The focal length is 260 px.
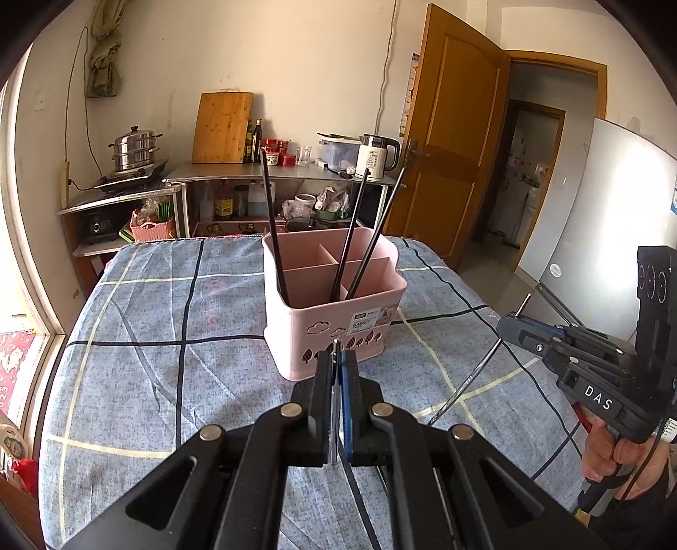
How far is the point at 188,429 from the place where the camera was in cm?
20.5

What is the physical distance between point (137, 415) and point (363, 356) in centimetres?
28.8

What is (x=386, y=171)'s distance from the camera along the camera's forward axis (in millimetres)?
1326

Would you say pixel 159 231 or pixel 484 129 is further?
pixel 484 129

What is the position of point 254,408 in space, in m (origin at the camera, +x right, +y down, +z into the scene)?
(-0.084, 0.124, 0.247)

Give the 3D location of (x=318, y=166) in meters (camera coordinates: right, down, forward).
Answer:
(-0.091, -0.731, 1.407)

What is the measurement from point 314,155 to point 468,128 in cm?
100.6

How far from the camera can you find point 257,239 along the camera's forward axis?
1.775 ft

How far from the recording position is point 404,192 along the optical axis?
141.5 centimetres

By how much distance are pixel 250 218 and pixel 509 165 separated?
10.627 feet

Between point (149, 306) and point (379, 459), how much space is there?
404 mm

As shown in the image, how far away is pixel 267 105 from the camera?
3.897 ft

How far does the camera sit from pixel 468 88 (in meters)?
1.07

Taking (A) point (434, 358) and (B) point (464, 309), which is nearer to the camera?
(A) point (434, 358)

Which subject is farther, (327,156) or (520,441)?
(327,156)

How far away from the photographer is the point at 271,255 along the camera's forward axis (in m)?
0.24

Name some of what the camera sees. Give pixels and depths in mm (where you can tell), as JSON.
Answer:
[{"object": "fridge", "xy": [609, 203]}, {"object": "pink utensil basket", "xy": [334, 305], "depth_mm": 243}, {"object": "metal chopstick", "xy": [334, 406]}, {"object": "steamer pot", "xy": [133, 148], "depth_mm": 811}, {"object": "steel counter", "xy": [275, 173], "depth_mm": 1115}, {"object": "tablecloth", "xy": [169, 338], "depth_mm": 294}]

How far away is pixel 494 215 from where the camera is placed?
114.43 inches
